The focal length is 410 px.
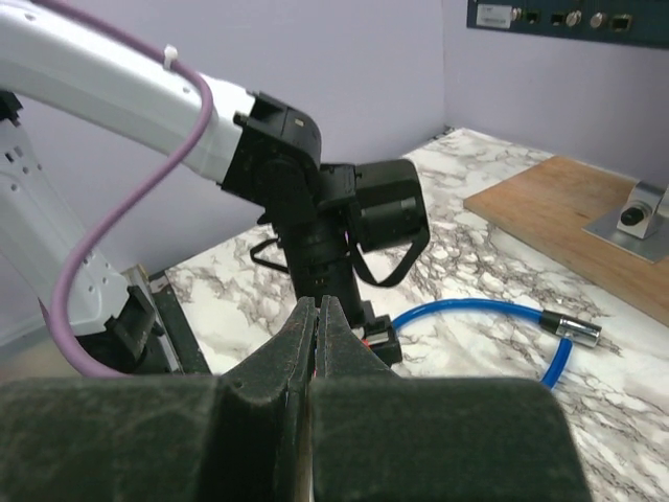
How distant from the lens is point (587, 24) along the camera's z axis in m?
0.362

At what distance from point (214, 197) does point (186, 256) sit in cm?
12.8

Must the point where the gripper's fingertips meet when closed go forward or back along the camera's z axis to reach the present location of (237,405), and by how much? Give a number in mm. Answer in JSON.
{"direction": "back", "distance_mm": 109}

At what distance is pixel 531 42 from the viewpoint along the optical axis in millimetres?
714

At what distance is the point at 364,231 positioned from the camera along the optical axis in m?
0.321

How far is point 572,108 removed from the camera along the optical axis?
70.8 cm

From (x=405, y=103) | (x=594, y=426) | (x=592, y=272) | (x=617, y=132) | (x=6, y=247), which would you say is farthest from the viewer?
(x=405, y=103)

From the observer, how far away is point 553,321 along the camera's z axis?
18.07 inches

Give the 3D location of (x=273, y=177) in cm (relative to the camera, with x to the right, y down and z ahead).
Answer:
(-4.5, -5.3, 28.8)

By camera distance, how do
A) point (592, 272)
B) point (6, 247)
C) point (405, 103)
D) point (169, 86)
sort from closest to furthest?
point (169, 86) → point (6, 247) → point (592, 272) → point (405, 103)

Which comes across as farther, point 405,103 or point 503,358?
point 405,103

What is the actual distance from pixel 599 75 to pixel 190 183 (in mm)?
698

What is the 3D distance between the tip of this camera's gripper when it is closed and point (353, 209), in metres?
0.177

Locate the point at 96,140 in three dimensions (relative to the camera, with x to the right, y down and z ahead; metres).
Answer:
(-0.359, -0.168, 0.606)

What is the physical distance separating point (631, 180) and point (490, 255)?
288 mm

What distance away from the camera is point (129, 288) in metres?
0.436

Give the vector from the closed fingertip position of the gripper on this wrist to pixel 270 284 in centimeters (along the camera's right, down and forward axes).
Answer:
(-9.6, 2.9, 48.0)

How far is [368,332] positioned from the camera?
33.8 centimetres

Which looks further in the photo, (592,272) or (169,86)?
(592,272)

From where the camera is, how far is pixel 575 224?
1.932 ft

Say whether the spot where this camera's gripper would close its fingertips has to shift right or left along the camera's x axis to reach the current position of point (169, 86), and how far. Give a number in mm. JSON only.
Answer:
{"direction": "left", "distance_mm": 103}

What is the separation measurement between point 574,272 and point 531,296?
72mm

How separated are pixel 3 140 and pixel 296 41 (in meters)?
0.520

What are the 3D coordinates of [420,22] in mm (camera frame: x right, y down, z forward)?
(169, -467, 824)

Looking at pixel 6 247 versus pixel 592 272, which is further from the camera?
pixel 592 272

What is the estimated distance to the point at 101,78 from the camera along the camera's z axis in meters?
0.254

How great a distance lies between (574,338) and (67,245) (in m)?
0.515
